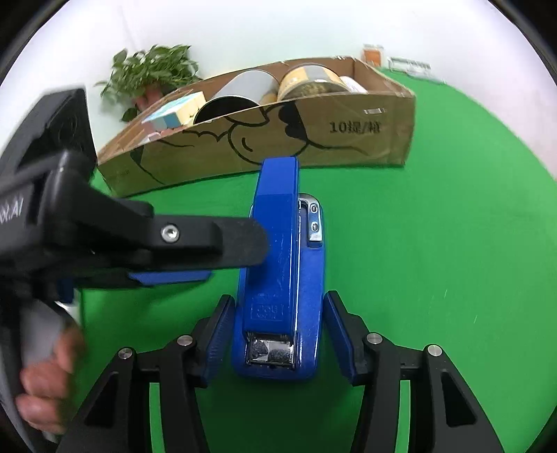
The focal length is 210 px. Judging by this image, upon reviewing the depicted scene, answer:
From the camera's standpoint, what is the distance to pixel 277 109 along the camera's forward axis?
0.17m

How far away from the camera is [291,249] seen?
10.9 cm

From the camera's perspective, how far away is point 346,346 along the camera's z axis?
0.07 metres

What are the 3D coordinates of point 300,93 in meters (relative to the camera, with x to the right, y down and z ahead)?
(0.019, -0.131, 0.157)

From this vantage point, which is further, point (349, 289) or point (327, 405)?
point (349, 289)

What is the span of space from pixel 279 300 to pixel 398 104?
18.9 centimetres

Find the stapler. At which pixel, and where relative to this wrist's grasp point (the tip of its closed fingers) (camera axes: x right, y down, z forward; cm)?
(279, 279), offset (-0.1, -1.8, -2.5)

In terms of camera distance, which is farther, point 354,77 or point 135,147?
point 354,77

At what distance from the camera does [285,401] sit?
0.10 metres

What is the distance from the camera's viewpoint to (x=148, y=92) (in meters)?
0.63

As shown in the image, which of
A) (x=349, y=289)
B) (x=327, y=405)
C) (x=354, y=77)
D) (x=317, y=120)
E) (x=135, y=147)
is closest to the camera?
(x=327, y=405)

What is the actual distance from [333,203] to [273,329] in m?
0.12

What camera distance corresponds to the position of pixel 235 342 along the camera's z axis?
10.5 centimetres

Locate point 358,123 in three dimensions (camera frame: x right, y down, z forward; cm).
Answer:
(7.3, -10.9, 16.7)

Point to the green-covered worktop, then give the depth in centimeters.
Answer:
(435, 279), 12.2 centimeters

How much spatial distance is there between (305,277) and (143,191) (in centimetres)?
27.7

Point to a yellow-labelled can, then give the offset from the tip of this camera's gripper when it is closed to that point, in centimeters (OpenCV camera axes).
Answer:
[306, 82], offset (2.3, -17.5, 1.9)

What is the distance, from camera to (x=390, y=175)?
7.38 inches

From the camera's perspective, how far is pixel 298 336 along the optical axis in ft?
0.34

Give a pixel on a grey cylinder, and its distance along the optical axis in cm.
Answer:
(240, 91), 17.4 cm

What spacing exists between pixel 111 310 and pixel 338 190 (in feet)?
0.83

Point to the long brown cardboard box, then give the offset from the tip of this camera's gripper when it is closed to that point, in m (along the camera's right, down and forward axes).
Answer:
(265, 139), offset (-0.015, -0.136, 0.065)
